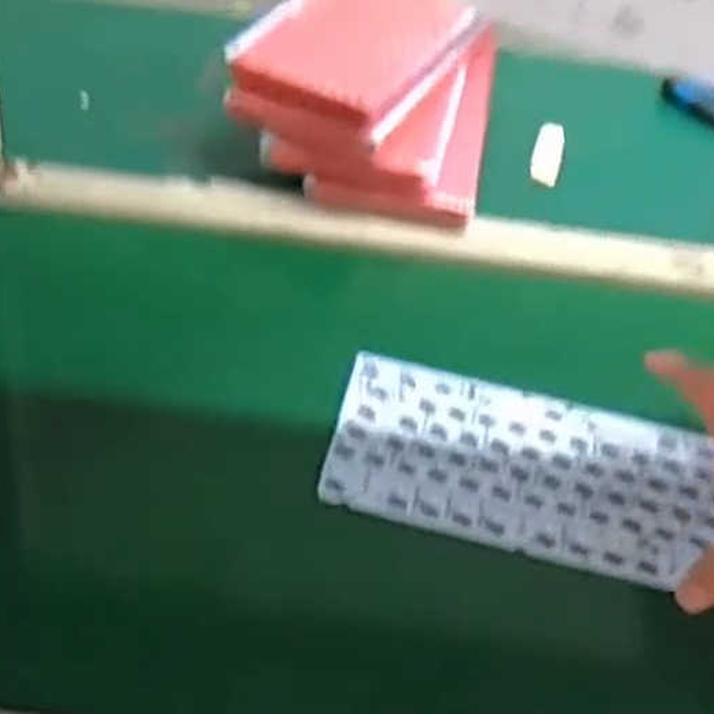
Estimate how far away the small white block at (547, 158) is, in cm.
91.3
